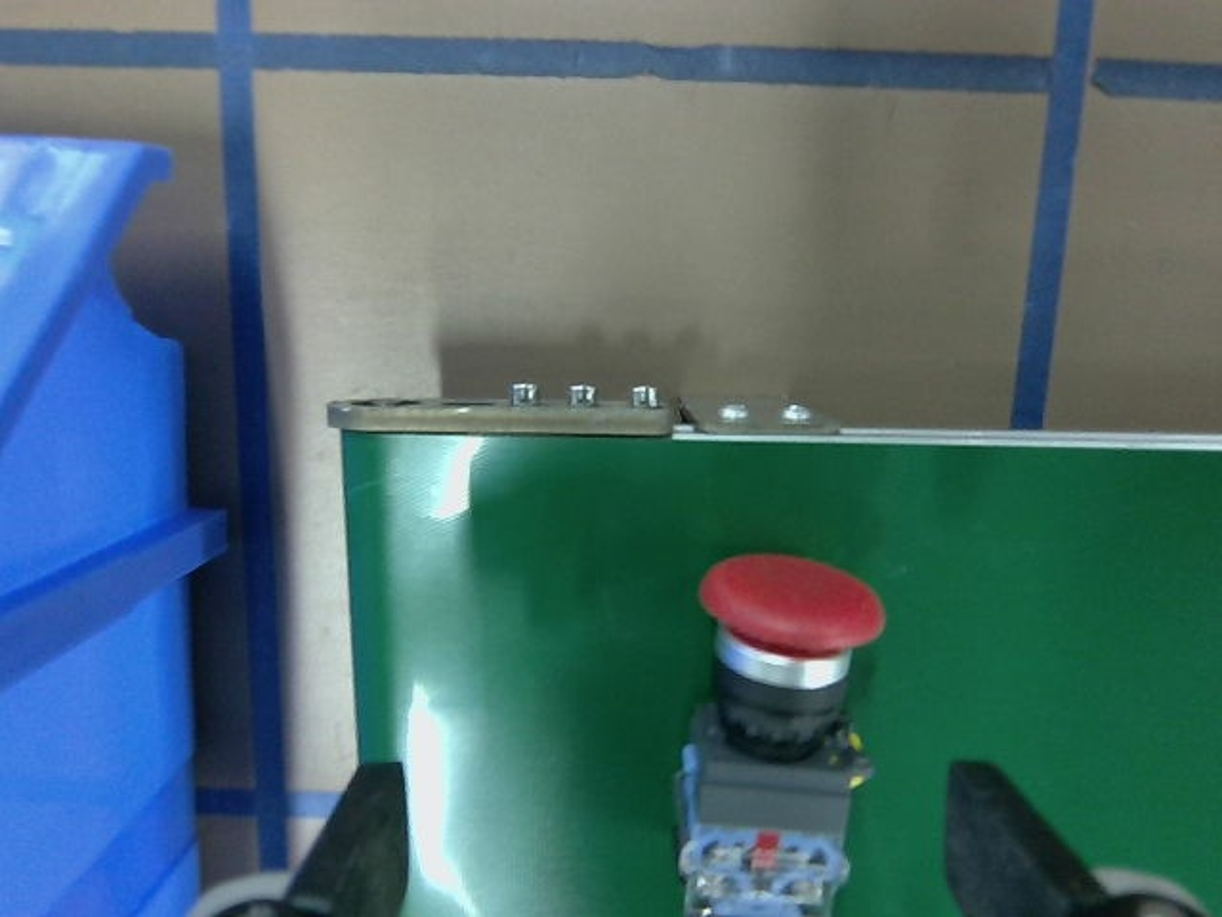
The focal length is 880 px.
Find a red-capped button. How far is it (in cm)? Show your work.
Pixel: (791, 606)
Opposite edges: (701, 583), (881, 628)
Size in the image = √((881 − 701)² + (628 − 583)²) = 186 px
True size ≈ 4.5 cm
Distance from the camera = focal length × true size / size in the image = 880 × 4.5 / 186 = 21.3 cm
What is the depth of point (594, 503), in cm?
22.5
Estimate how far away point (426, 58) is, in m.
0.28
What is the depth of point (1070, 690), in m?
0.23
